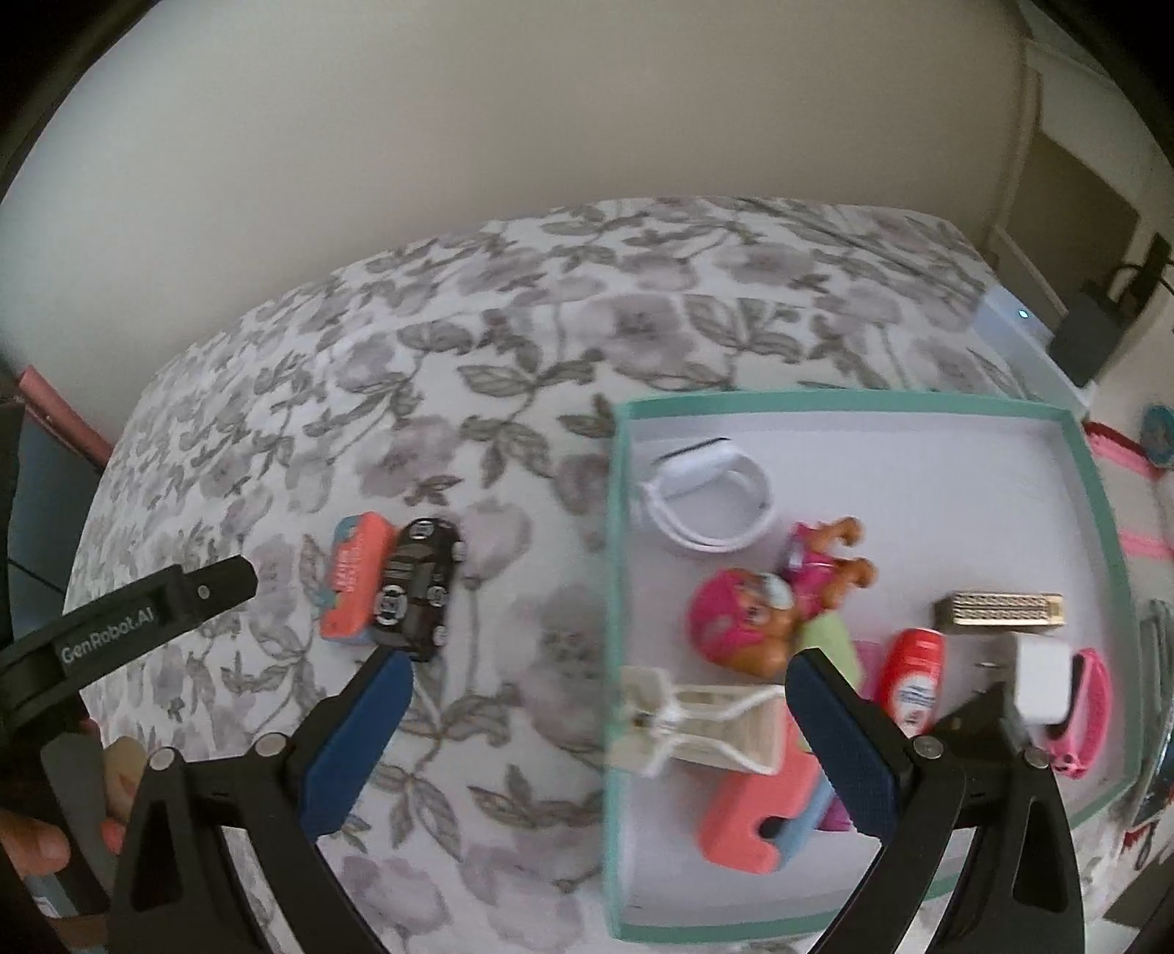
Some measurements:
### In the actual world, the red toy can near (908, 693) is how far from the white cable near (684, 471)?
Around 129mm.

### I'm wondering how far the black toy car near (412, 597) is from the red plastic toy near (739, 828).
Close to 166mm.

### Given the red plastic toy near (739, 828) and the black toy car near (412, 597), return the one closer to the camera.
It's the red plastic toy.

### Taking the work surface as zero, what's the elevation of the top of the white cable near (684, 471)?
It reaches 36mm.

